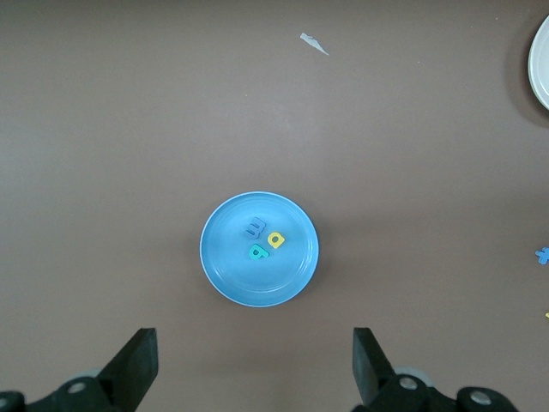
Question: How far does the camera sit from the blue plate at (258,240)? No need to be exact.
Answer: Its depth is about 0.57m.

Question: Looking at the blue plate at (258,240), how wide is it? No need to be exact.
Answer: Around 0.20m across.

